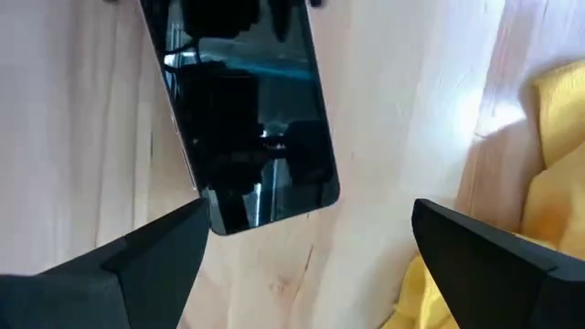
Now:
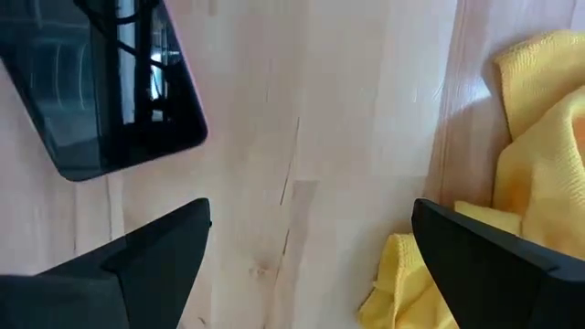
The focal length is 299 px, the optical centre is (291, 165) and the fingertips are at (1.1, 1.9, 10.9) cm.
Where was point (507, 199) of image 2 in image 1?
[535, 226]
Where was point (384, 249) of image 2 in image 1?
[407, 270]
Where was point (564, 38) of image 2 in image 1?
out of view
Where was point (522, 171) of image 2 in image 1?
[557, 200]
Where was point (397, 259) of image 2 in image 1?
[423, 284]
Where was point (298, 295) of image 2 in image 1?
[317, 313]
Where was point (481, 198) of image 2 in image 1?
[509, 224]
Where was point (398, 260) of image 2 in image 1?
[424, 285]
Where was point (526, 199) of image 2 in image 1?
[561, 230]
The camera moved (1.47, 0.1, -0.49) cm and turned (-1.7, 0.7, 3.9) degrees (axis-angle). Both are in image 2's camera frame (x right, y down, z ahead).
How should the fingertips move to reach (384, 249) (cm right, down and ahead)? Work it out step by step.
Same point in image 1: (407, 270)
Lens distortion: small
Without the rotation = (407, 270) rotated by (1.7, -0.7, -3.9) degrees = (408, 252)
Disparity in x = 408 - 384 = 24 px
Pixels from centre = 408 - 291 = 117 px
Depth = (focal length · move right - pixels from centre · move ahead) / disparity = (299 · 1.47 - 117 · (-0.49)) / 24 = (439.53 - (-57.33)) / 24 = 496.86 / 24 = 20.7 cm
Right of the camera = (x - centre x) · depth / focal length = (384 - 291) · 20.7 / 299 = 6.4 cm
Down from the camera = (y - centre y) · depth / focal length = (249 - 165) · 20.7 / 299 = 5.8 cm
From the fingertips = (right, down, depth) - fingertips = (6.4, 5.8, 20.7) - (1.1, 1.9, 10.9) = (5.3, 3.9, 9.8) cm
Is that point where the fingertips would close? no
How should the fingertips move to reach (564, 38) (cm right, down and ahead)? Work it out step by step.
Same point in image 1: out of view, so can't triangulate
Depth by eye ≈ 19.1 cm
Right of the camera ≈ 17.7 cm
Down from the camera ≈ -8.2 cm
From the fingertips = (right, down, depth) - fingertips = (17.7, -8.2, 19.1) - (1.1, 1.9, 10.9) = (16.6, -10.1, 8.2) cm
Is that point where the fingertips would close? no
